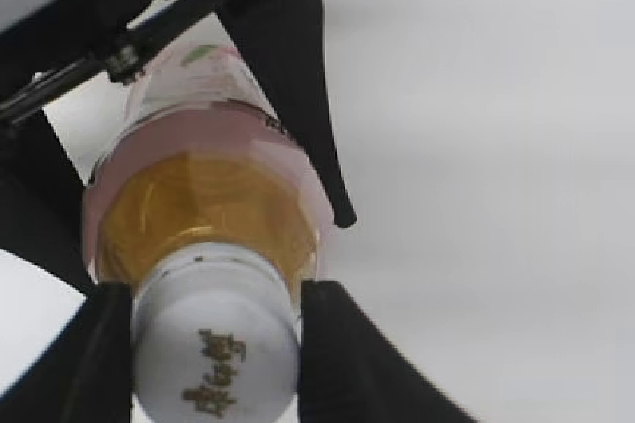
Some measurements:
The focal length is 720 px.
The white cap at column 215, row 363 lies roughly 0.4 inches from the fingertips.
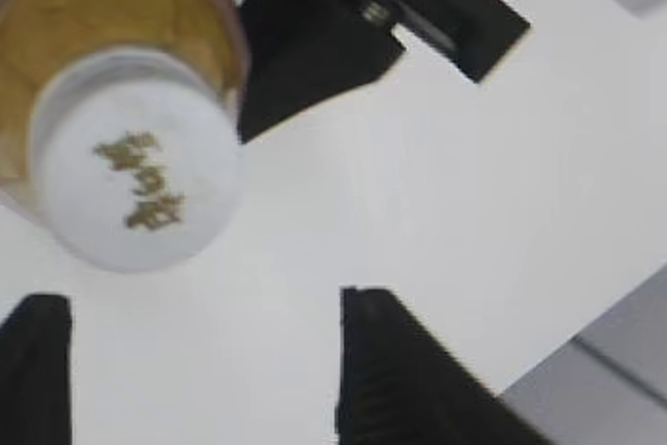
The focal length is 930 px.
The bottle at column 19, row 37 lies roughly 3.5 inches from the fingertips.
